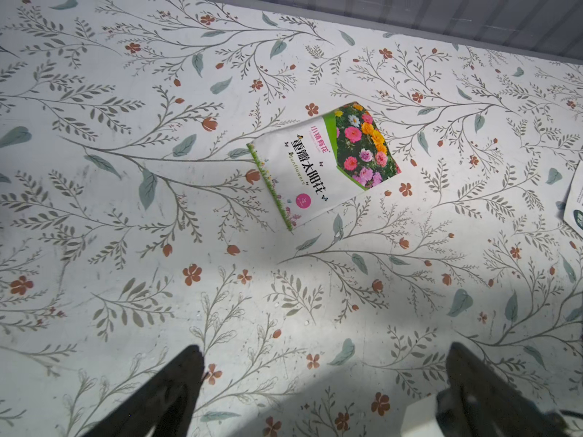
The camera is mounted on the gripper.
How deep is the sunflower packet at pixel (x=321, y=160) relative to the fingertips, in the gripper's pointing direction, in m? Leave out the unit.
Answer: 0.211
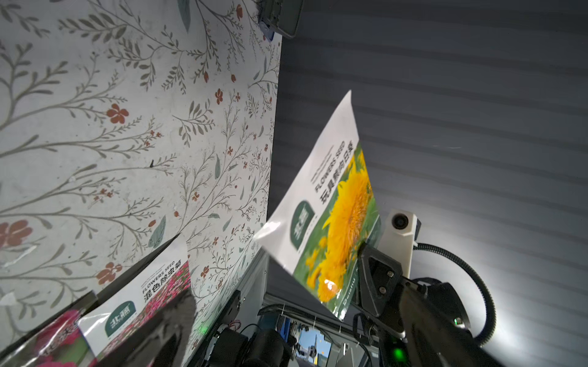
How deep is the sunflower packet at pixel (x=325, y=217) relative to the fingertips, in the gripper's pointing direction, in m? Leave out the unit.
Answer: 0.052
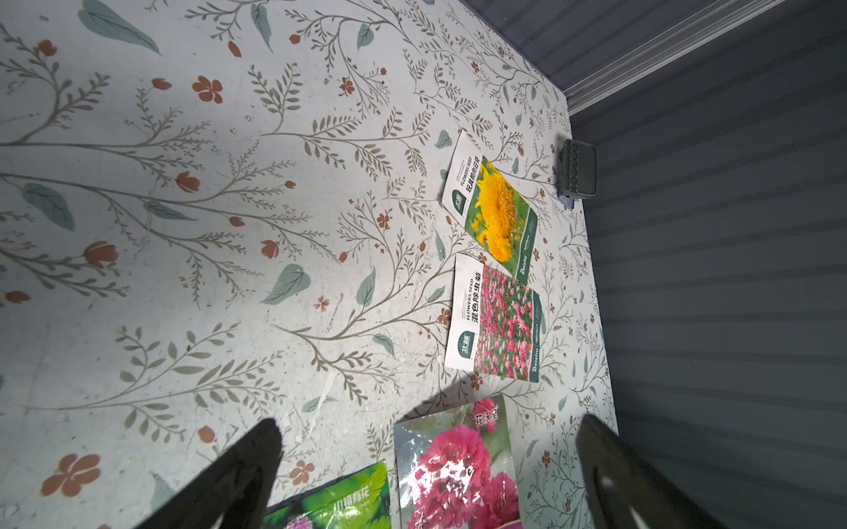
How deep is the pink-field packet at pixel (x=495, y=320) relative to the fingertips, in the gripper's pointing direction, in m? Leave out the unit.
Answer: 0.218
